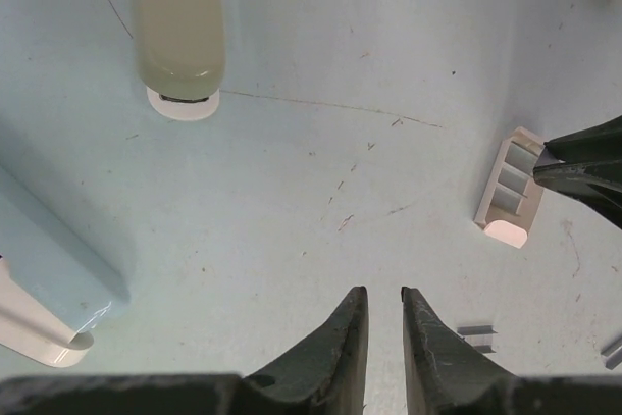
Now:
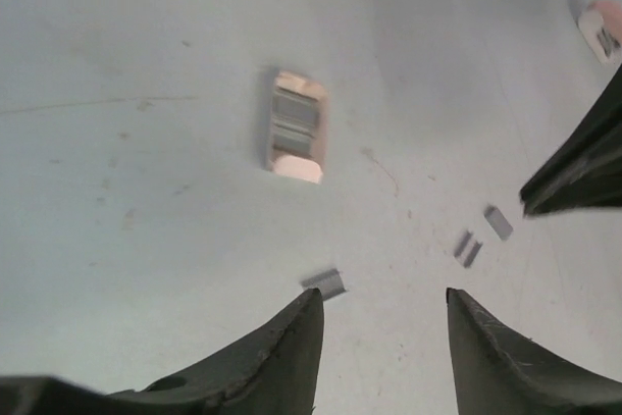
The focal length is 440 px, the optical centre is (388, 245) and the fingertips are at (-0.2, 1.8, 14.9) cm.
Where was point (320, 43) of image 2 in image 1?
[568, 103]
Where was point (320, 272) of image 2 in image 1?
[478, 326]
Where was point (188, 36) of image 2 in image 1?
[457, 66]
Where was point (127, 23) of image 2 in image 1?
[413, 41]
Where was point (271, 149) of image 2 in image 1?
[488, 205]
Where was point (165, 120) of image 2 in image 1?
[408, 141]
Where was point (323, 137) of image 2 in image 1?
[535, 200]
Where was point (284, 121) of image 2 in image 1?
[507, 176]
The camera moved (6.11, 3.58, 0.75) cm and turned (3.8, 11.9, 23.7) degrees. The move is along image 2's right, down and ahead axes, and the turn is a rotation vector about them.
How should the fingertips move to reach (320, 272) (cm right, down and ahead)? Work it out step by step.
Match in image 1: (478, 326)
Lens distortion: small
Without the rotation = (478, 326) rotated by (-3.8, -11.9, -23.7) degrees = (419, 329)
Parallax in x = 419 − 320 = 99 px
Pixels from centre = 419 − 388 = 31 px
Depth = (focal length × move right − pixels from centre × move ahead) / parallax = (440 × 6.11 − 31 × 0.75) / 99 = (2688.4 − 23.25) / 99 = 2665.15 / 99 = 26.9 cm
Right of the camera = (x − centre x) × depth / focal length = (320 − 388) × 26.9 / 440 = -4.2 cm
Down from the camera = (y − centre y) × depth / focal length = (272 − 245) × 26.9 / 440 = 1.7 cm
Offset = (right, down, depth) − fingertips = (-4.2, 1.7, 26.9) − (-0.2, 1.8, 14.9) = (-4.0, -0.1, 12.0) cm
Between the fingers? no
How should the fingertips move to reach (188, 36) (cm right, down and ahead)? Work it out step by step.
Match in image 1: (457, 66)
Lens distortion: small
Without the rotation = (457, 66) rotated by (-3.8, -11.9, -23.7) degrees = (297, 104)
Parallax in x = 297 − 188 = 109 px
Pixels from centre = 297 − 388 = -91 px
Depth = (focal length × move right − pixels from centre × move ahead) / parallax = (440 × 6.11 − (-91) × 0.75) / 109 = (2688.4 − (-68.25)) / 109 = 2756.65 / 109 = 25.3 cm
Right of the camera ≈ -11.7 cm
Down from the camera ≈ -12.2 cm
Offset = (right, down, depth) − fingertips = (-11.7, -12.2, 25.3) − (-0.2, 1.8, 14.9) = (-11.5, -14.0, 10.4) cm
Between the fingers? no
